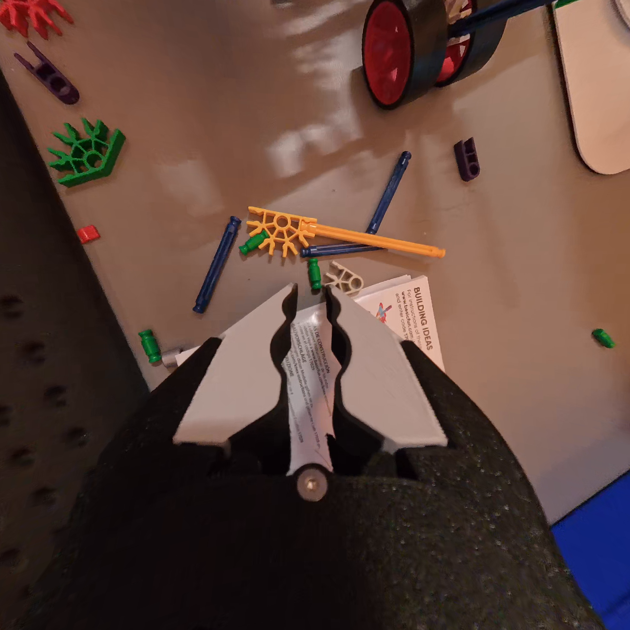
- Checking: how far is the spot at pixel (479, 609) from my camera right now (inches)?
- 1.5 inches
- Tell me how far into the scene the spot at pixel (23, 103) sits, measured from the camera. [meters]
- 0.124 meters
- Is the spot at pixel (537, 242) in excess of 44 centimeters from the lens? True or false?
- false
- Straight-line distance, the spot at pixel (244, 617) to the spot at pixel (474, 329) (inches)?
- 7.5 inches
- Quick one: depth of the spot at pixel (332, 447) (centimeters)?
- 15.3 centimeters
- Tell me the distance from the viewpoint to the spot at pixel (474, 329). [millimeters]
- 181 millimeters
